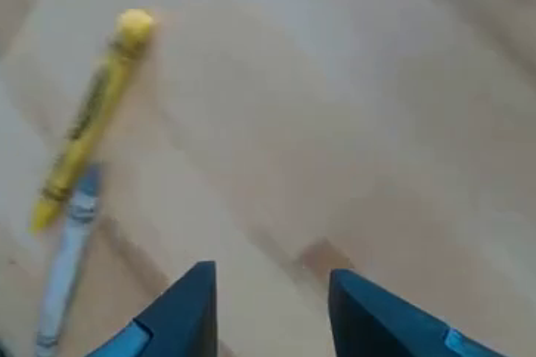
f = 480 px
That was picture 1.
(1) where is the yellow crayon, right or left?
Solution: left
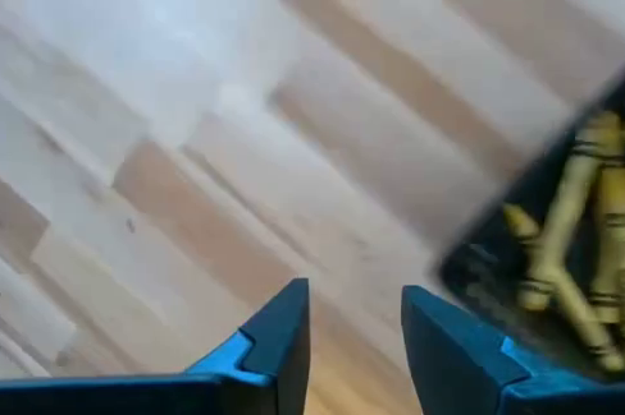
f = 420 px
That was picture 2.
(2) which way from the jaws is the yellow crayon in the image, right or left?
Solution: right
